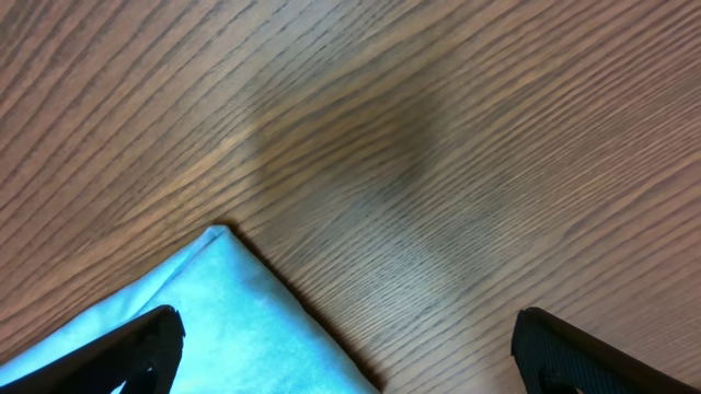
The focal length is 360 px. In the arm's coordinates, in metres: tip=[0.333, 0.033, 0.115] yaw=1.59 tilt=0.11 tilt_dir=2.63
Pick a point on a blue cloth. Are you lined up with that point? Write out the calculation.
Blue cloth: pixel (259, 349)
Spot straight below the gripper: (337, 185)
Error right in the image ≈ -0.053 m
Error up in the image ≈ -0.110 m
Image right, in the arm's axes = (cos(yaw), sin(yaw)) = (cos(1.59), sin(1.59)) = (-0.019, 1.000)
Image up, in the arm's axes = (-sin(yaw), cos(yaw)) = (-1.000, -0.019)
Move = error right × image right + error up × image up = -0.053 × (-0.019, 1.000) + (-0.110) × (-1.000, -0.019) = (0.111, -0.051) m
Target = tip + move = (0.333, 0.033) + (0.111, -0.051) = (0.444, -0.018) m
Length of the move = √(0.111² + (-0.051)²) = 0.122 m
Lined up (within 0.02 m)? 0.122 ≥ 0.02, so no
